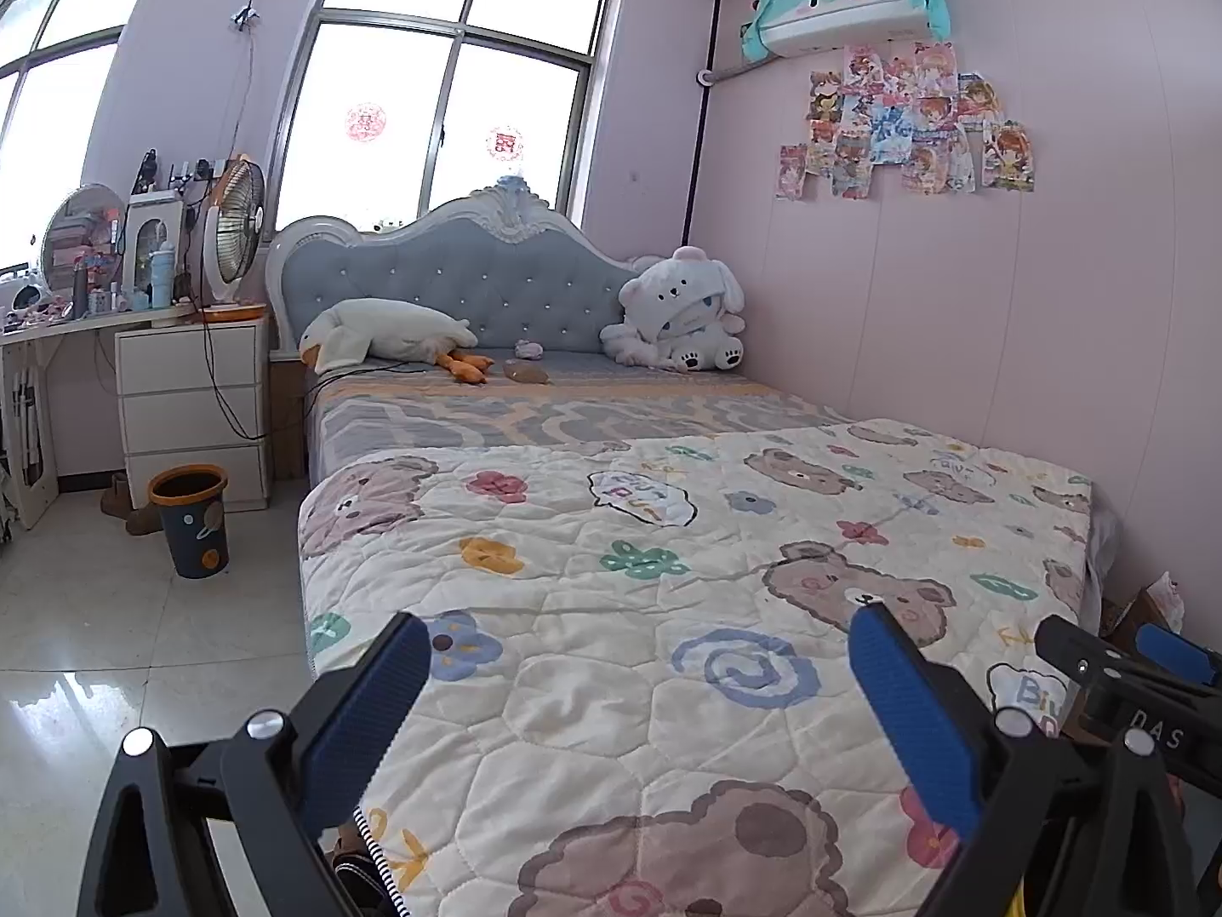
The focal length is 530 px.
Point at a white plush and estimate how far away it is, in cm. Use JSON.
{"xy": [682, 313], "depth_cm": 232.0}
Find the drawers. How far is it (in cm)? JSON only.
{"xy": [191, 408], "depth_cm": 127.2}
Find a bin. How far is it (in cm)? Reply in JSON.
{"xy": [189, 518], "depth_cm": 105.1}
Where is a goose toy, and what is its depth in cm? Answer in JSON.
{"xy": [386, 332], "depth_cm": 161.9}
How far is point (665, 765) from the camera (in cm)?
27.8
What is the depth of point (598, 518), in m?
0.65
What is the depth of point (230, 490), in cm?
144.3
